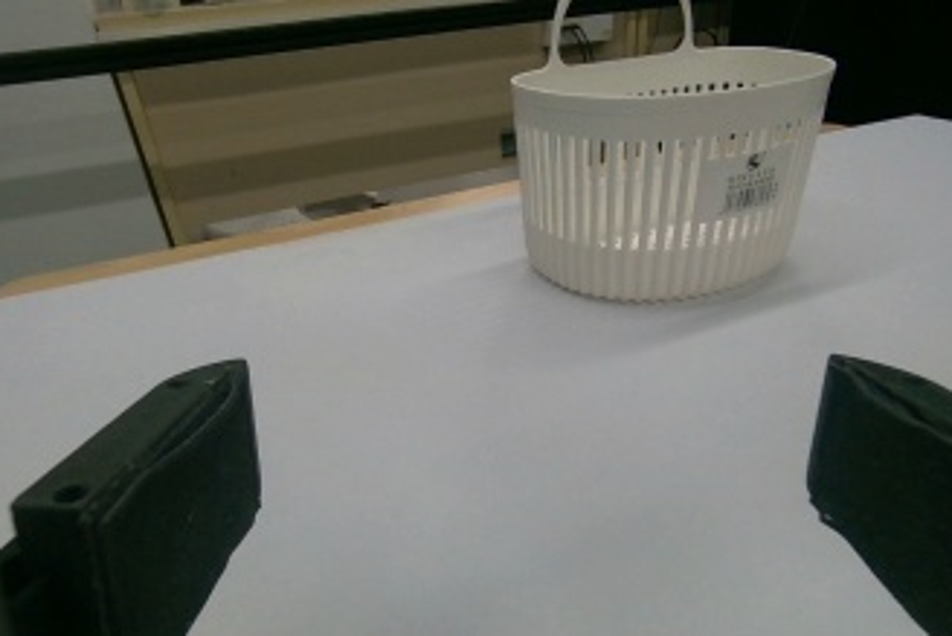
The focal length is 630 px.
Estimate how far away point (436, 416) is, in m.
0.253
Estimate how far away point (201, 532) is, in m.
0.076
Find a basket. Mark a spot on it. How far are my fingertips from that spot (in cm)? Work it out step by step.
Where the fingertips would meet: at (522, 390), depth ≈ 11.4 cm
Basket: at (666, 137), depth ≈ 26.9 cm
Forward = object depth - fingertip depth = 26.9 - 11.4 = 15.5 cm
Right of the fingertips ≈ 7.5 cm
Down from the fingertips ≈ -9.8 cm
Distance = √(forward² + right² + down²) = √(15.5² + 7.5² + (-9.8)²) = 19.8 cm
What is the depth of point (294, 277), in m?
0.382
